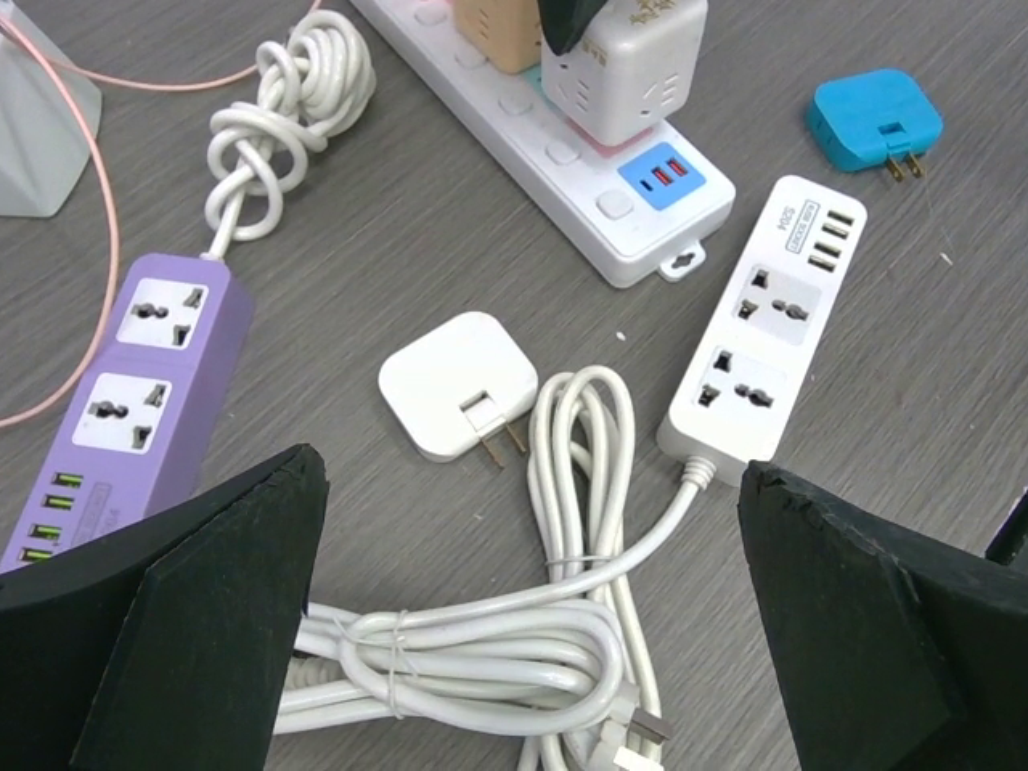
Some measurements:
Of the two ends of the x-interval covering the white adapter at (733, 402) and the white plug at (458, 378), which, right or left, is set by the white plug?
left
Suppose the image is rotated so its left edge becomes the top edge. Would the short white power strip at (638, 199) be below or above the white plug?
below
Suppose a fan blew on the white adapter from the side that faces the centre of the picture. Which way would it get pushed, left or right?
right
Reading the picture as a north-up map, is the white adapter further north than the short white power strip at (638, 199)?
no
